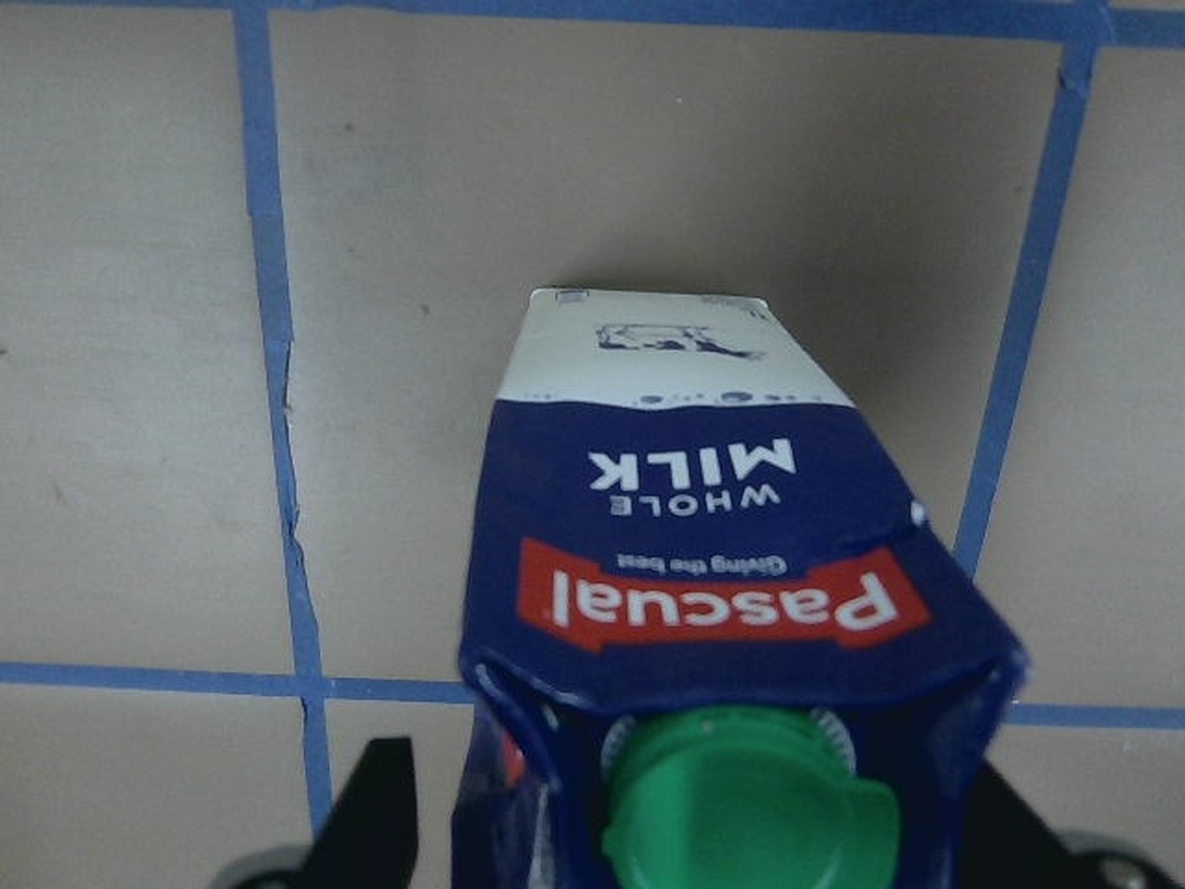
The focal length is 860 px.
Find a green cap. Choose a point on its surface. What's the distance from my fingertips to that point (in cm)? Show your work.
Where the fingertips would meet: pixel (659, 754), depth ≈ 16.0 cm
Green cap: pixel (734, 815), depth ≈ 10.2 cm
Forward = object depth - fingertip depth = 10.2 - 16.0 = -5.8 cm
Right of the fingertips ≈ 0.5 cm
Down from the fingertips ≈ -1.4 cm
Distance = √(forward² + right² + down²) = √((-5.8)² + 0.5² + (-1.4)²) = 6.0 cm
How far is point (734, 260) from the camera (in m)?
0.268
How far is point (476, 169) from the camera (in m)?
0.259
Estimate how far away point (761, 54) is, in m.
0.246
